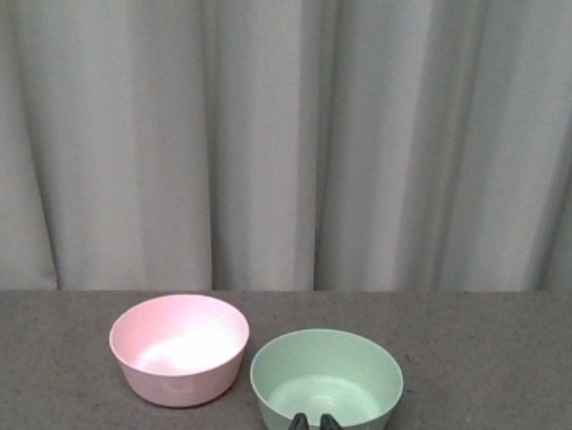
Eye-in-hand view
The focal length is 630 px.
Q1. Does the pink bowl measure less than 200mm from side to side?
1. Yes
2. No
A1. 1.

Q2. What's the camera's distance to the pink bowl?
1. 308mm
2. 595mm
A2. 2.

